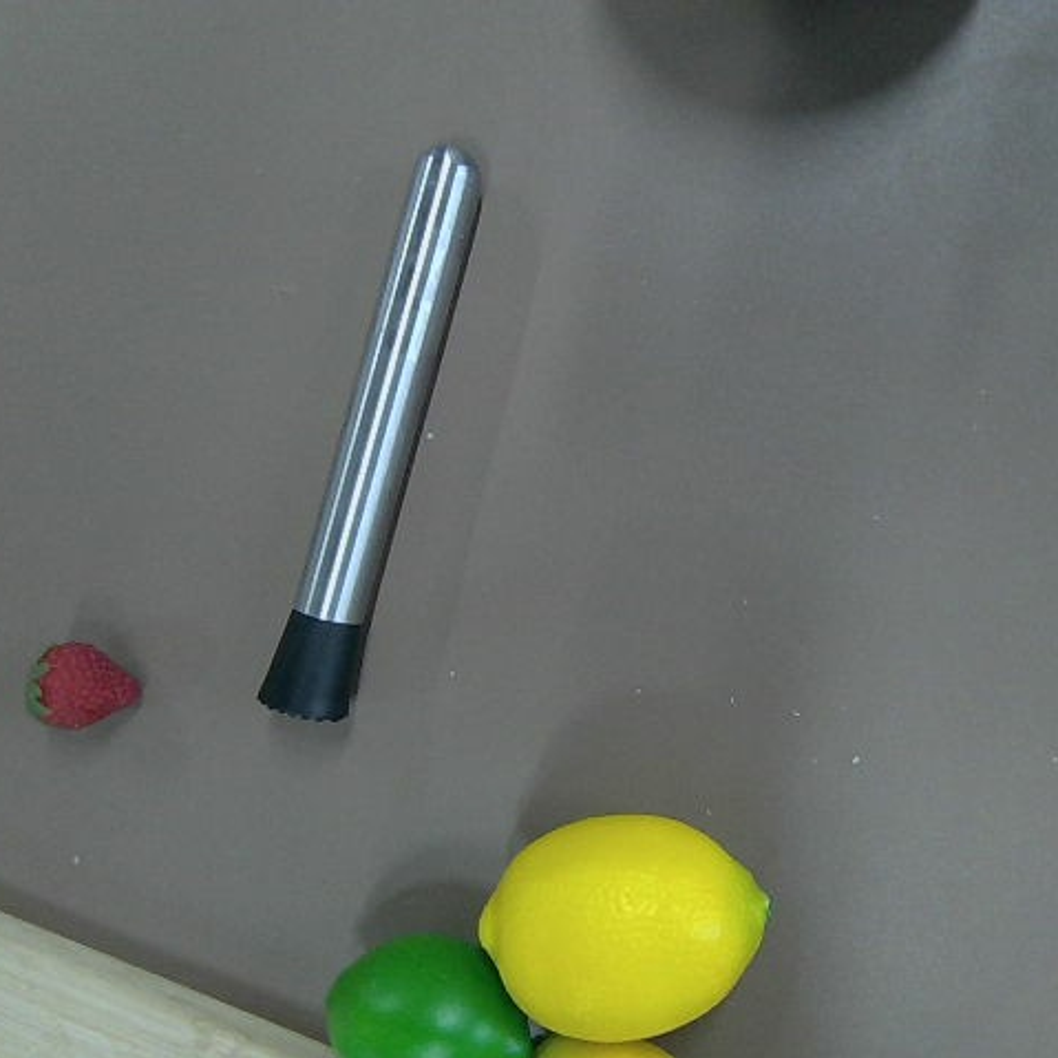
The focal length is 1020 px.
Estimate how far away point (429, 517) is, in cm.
37.6
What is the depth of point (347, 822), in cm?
37.9
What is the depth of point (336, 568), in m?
0.358
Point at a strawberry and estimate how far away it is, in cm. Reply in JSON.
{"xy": [78, 685], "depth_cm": 37.2}
